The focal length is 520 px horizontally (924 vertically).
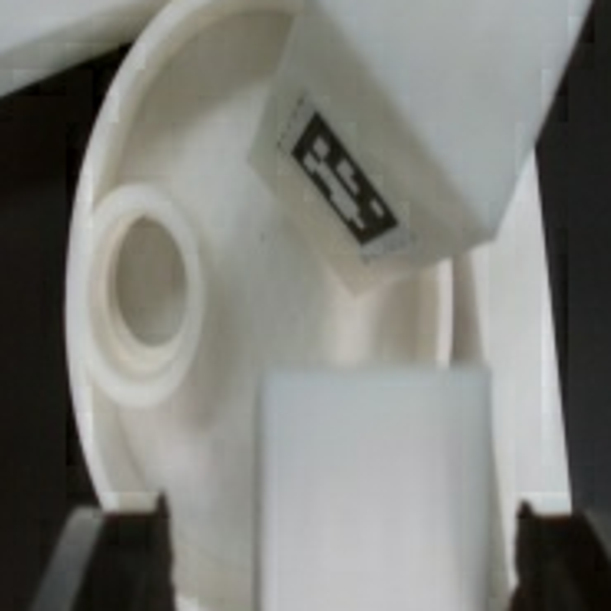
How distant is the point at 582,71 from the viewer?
170 millimetres

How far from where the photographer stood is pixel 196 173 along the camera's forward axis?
0.152 metres

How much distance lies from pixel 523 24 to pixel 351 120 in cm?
2.7

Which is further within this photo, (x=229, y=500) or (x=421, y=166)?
(x=229, y=500)

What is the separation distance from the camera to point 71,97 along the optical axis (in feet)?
0.507

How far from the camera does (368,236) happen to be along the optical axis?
4.30 inches

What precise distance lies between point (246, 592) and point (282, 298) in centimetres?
4.8

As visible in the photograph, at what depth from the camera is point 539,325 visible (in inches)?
5.69

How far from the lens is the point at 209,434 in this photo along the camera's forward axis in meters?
0.157

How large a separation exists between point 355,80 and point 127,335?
0.315 feet

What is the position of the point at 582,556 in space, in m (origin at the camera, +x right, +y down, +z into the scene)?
(0.040, 0.020, 0.076)

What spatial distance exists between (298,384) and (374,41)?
0.034 m

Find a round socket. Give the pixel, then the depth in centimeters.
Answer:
(143,282), 15.3 centimeters

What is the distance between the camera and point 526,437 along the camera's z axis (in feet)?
0.480

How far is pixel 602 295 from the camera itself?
0.177 meters

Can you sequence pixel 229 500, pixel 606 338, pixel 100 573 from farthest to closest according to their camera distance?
pixel 606 338 → pixel 229 500 → pixel 100 573

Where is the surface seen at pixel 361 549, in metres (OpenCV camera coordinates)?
(0.010, 0.023, 0.089)

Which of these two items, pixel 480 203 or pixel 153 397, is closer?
pixel 480 203

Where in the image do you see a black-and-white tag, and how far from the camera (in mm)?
[345, 179], 101 mm
